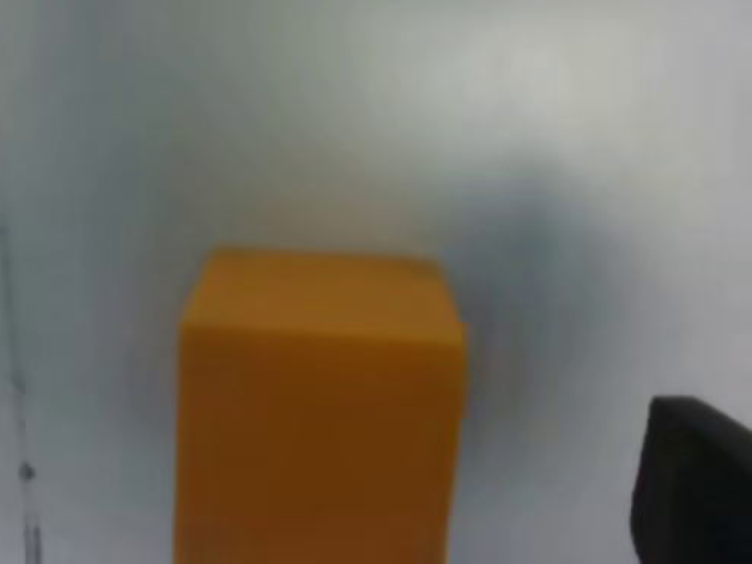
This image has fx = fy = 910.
State the gripper-frame displacement from the fingertips to the orange block at (x=318, y=398). Measure in centimetres. Return JSON. Positive means left and down and forward. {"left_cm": -0.3, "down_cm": -0.1, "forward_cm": 0.6}
